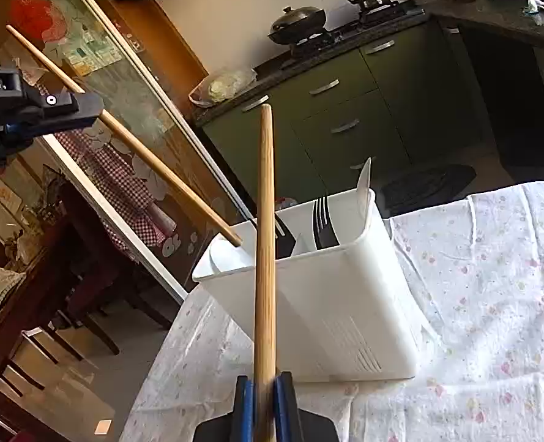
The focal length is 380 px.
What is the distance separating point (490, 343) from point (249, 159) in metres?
1.799

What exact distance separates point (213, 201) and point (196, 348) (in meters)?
1.367

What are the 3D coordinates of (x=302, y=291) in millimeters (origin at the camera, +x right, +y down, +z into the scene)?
(21, 47, 252)

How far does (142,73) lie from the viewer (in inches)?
65.94

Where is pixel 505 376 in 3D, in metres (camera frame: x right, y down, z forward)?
(0.189, 0.113, 0.240)

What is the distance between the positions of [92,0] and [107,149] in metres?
0.924

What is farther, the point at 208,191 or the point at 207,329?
the point at 208,191

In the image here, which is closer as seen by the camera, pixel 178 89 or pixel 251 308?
pixel 251 308

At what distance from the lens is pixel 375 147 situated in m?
1.867

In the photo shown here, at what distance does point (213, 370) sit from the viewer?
42.9 cm

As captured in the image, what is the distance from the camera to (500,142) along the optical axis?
1374 mm

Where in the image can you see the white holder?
[341,316]

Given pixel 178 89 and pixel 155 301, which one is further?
pixel 155 301

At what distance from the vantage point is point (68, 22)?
4.273ft

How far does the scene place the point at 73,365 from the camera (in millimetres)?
2331

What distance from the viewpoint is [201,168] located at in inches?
72.84

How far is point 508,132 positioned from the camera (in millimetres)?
1204

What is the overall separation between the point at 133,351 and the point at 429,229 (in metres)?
2.029
